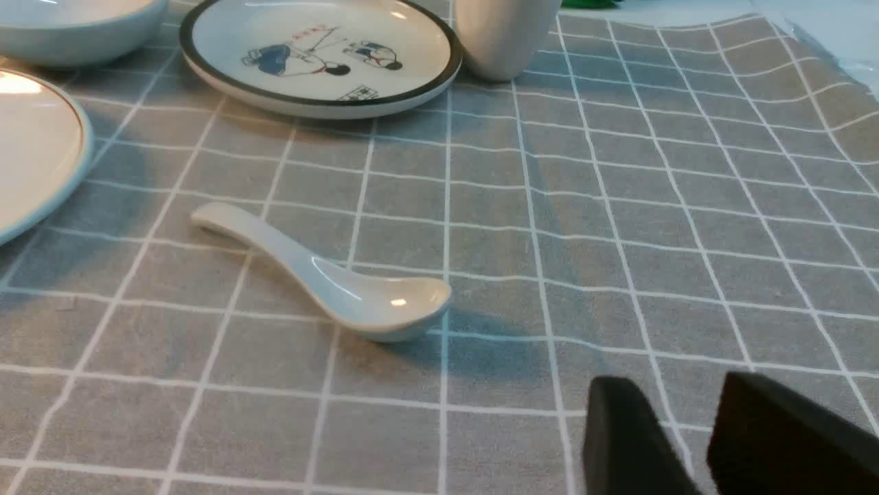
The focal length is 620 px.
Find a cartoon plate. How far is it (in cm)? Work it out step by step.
Location: (331, 59)
Endpoints: (186, 59), (461, 59)
Span in pixels = 461 − 186 = 275 px
Real span ≈ 18.0 cm
Depth = focal length × real span / span in pixels = 620 × 18.0 / 275 = 40.6 cm
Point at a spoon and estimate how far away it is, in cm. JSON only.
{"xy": [376, 304], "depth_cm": 27.7}
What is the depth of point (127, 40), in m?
0.39
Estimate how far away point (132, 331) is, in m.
0.27
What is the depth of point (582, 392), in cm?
27.4
